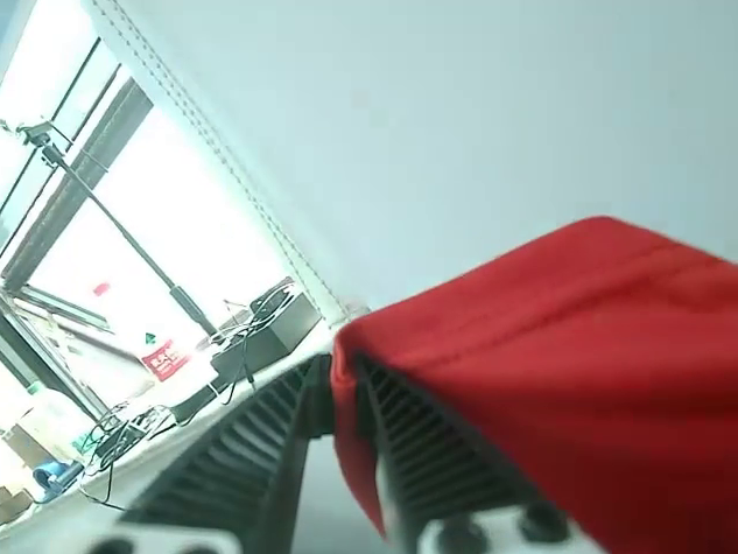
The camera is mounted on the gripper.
1. Between the point at <431, 215> and the point at <168, 69>, what's the distance? Answer in m.
Approximately 0.361 metres.
2. Which of the point at <83, 313> and the point at <19, 85> is the camera farther from?
The point at <83, 313>.
3. Is the point at <431, 215> more in the foreground than the point at <512, 78>?
No.
